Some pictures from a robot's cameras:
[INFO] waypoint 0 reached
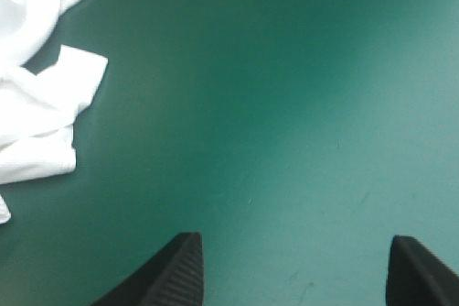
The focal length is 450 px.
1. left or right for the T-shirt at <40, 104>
Left, no doubt.
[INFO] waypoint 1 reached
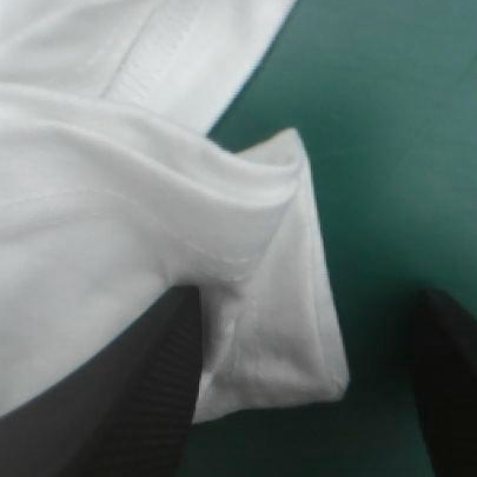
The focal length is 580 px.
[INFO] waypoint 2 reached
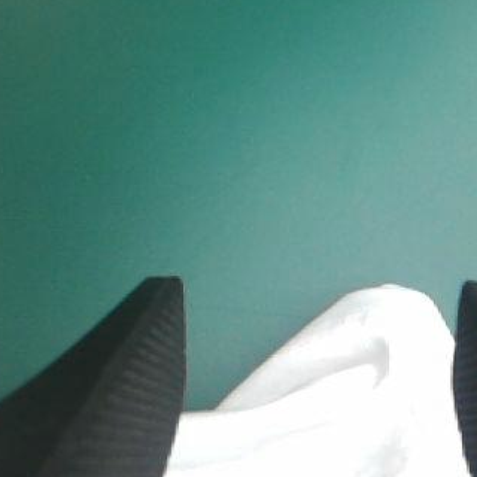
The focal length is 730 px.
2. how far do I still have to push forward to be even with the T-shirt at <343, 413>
11.4cm forward.
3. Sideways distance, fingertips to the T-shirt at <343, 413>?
Roughly 1.0cm to the right.
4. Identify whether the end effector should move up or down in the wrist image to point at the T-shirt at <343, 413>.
The gripper should go down.
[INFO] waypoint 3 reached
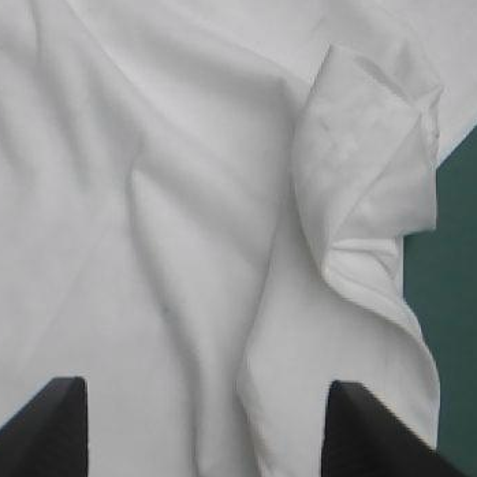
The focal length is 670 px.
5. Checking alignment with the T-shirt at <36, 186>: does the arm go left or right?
From what I can see, left.
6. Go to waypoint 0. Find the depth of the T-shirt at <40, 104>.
It's roughly 36.9cm from the lens.
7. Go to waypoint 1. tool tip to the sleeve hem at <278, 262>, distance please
About 1.5cm.
